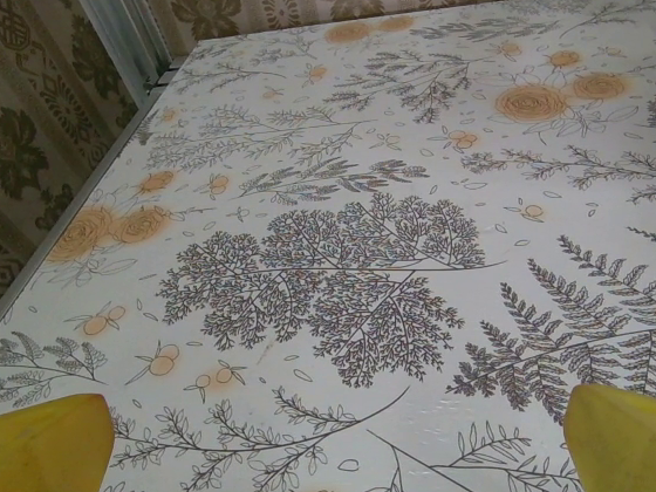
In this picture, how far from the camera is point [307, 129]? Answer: 0.298 metres.
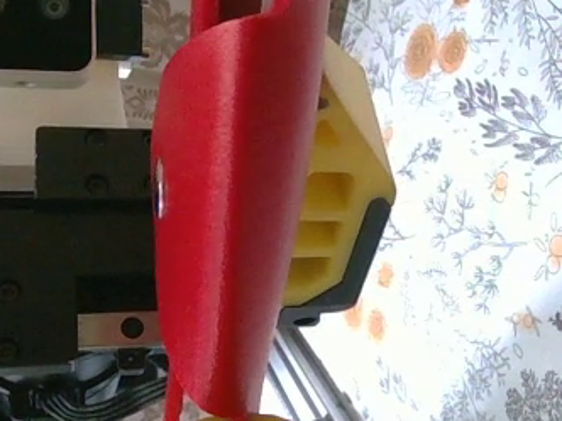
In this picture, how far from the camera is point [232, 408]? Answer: 0.087 metres.
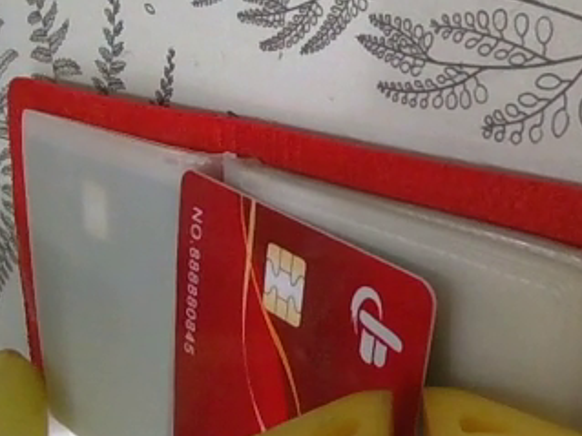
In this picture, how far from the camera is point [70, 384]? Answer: 0.172 metres.
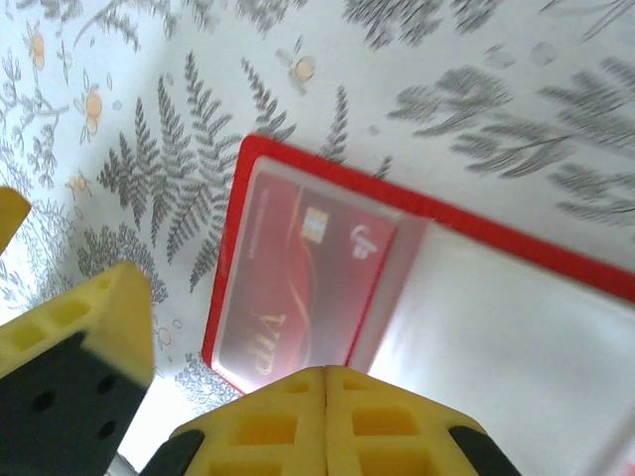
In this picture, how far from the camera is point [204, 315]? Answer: 0.178 metres.
